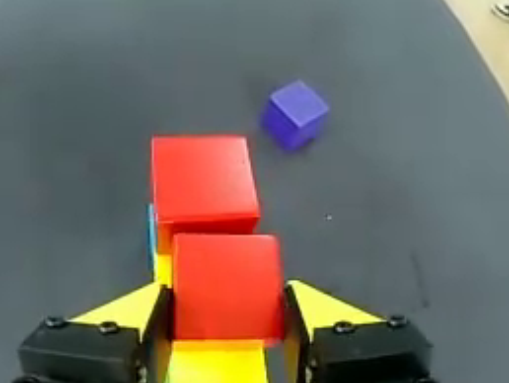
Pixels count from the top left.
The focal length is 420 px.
Is the red cube near <225, 277> broader than 4 cm? Answer: No
Thinking about the red cube near <225, 277>, would the purple cube near <296, 111> need to go farther away from the camera or closer to the camera to end up in the same spot? Answer: Closer
Toward the red cube near <225, 277>, does the purple cube near <296, 111> need to move up or down in the image? Answer: Down
